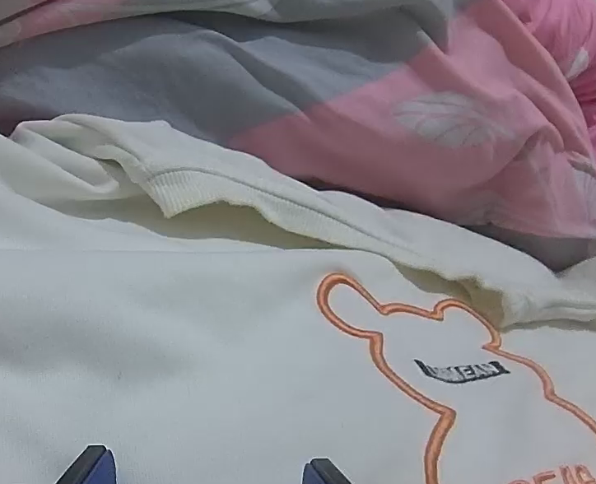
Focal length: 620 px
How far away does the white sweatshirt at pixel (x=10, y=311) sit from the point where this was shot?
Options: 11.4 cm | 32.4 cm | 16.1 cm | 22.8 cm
16.1 cm
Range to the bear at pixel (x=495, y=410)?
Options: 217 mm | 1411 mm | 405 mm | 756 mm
217 mm
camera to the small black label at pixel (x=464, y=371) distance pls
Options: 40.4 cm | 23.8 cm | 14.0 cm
23.8 cm
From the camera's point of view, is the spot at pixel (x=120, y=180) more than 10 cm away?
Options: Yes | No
Yes
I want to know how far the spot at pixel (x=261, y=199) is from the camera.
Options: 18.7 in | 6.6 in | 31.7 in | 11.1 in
11.1 in
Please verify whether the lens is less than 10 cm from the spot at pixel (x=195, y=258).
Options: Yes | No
No
